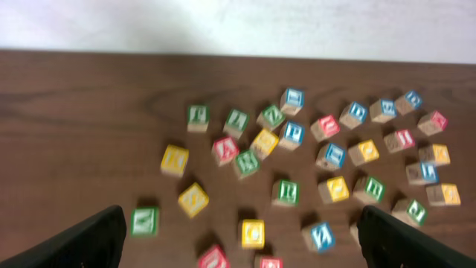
Q1. Is the gripper lined up with the blue-bordered cube @ (293, 96) to within 5 cm? True or false?
A1. false

Q2. How far must the end effector move forward until its tips are level with the yellow cube @ (194, 197) in centimeters?
A2. around 17.9 cm

Q3. In order to align with the yellow block @ (336, 183), should the arm translate left or right?
A3. right

Q4. How far across, left or right, is the yellow cube @ (194, 197) from the jaws in centimeters?
A4. left: 6.0 cm

Q5. Robot self-check: advance 10 cm in gripper direction; still short of the blue-bordered cube @ (293, 96)? True or false?
A5. true

